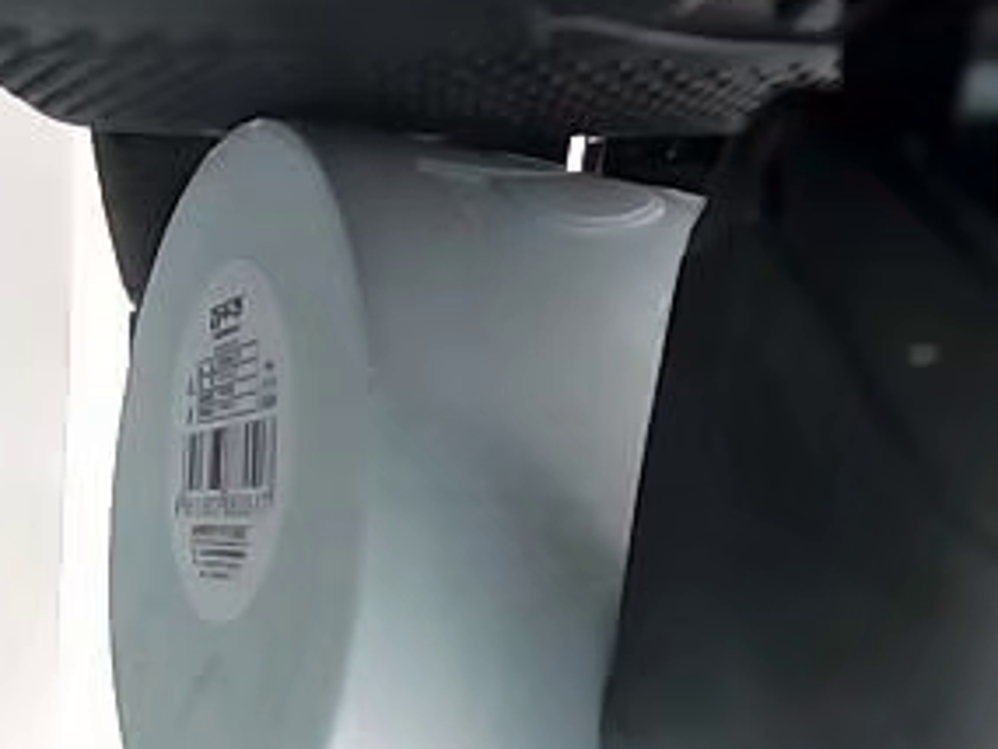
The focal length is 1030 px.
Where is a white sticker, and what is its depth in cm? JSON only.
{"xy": [232, 372], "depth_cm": 8.5}
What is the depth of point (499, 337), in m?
0.073
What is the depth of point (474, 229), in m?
0.077
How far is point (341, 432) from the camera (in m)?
0.071
